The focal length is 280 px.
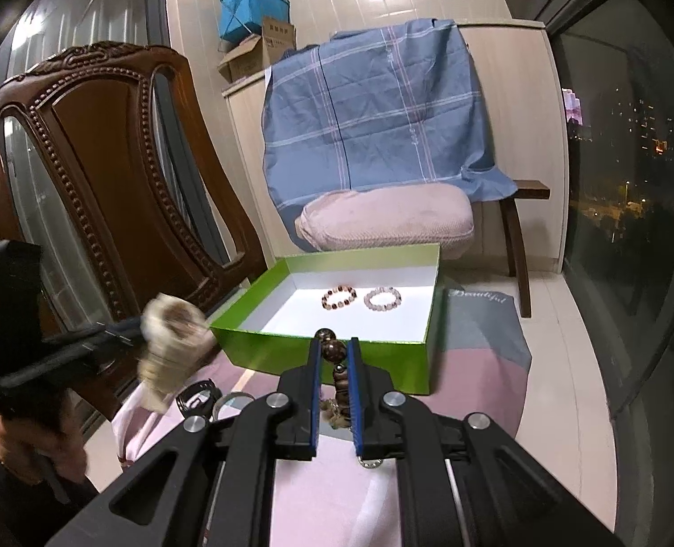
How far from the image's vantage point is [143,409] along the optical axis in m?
0.268

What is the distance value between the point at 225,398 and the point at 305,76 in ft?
3.921

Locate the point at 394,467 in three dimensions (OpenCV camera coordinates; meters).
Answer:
(0.049, 0.163, 0.186)

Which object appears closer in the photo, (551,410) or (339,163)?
(551,410)

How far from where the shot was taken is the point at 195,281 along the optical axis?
1.297 feet

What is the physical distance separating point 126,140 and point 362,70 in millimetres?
933

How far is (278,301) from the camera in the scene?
47.0 centimetres

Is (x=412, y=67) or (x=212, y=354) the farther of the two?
(x=412, y=67)

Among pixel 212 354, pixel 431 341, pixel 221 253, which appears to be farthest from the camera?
pixel 221 253

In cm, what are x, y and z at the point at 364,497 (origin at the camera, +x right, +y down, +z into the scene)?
(2.3, 18.0, 16.5)

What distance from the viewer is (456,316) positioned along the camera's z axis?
0.329 metres

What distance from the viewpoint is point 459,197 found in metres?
0.583

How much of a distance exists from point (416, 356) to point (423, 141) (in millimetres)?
952

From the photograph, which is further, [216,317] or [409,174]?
[409,174]

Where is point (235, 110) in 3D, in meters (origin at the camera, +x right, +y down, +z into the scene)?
(-0.552, -0.894, 1.234)

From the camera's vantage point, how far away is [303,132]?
3.512 feet

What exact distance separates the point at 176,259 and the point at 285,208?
0.750 metres

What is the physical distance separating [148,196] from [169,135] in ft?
3.636

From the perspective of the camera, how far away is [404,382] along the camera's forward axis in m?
0.245

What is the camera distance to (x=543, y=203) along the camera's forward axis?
0.866 metres

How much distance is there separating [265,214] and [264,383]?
1.315 m

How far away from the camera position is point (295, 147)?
1.092 m

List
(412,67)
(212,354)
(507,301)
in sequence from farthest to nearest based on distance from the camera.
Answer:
(412,67) → (212,354) → (507,301)
